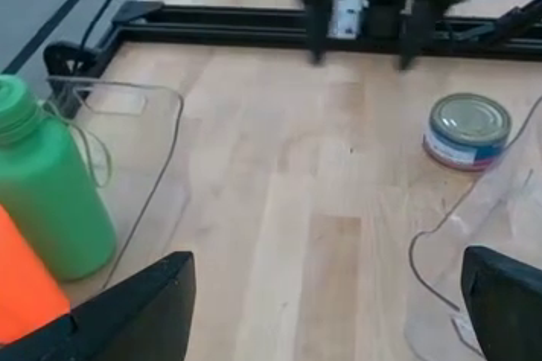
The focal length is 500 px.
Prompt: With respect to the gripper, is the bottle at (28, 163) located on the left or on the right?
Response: left

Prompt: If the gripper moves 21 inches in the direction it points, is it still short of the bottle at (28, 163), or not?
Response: Nope.

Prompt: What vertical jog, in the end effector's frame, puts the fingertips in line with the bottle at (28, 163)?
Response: Down by 2.0 inches.

